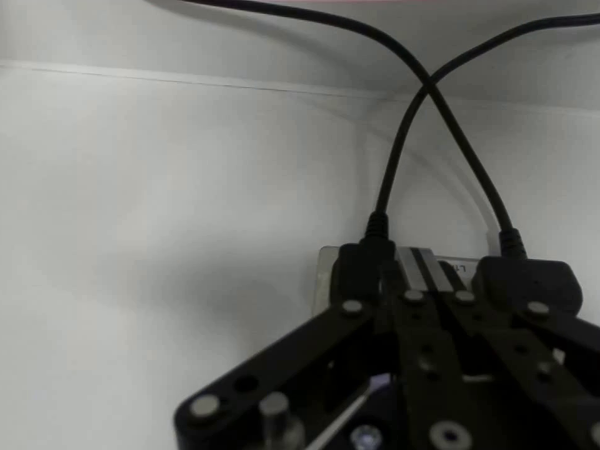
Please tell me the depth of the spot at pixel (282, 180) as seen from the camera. 0.298 meters from the camera.
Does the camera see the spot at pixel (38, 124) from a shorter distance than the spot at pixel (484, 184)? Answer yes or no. no
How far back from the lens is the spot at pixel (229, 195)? That's 0.290 meters.
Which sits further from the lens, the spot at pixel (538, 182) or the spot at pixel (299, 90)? The spot at pixel (299, 90) is the more distant one.
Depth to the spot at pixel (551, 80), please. It's roughly 0.325 meters from the lens.
